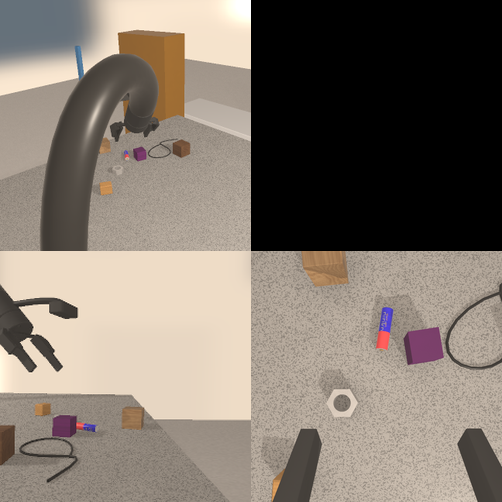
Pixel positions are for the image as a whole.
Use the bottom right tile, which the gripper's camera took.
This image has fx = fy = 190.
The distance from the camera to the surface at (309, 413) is 23 centimeters.
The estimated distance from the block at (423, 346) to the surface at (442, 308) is 7 centimeters.
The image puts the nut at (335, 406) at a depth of 22 centimeters.
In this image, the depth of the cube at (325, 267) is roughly 20 centimeters.
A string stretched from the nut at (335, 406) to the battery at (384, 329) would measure 11 centimeters.
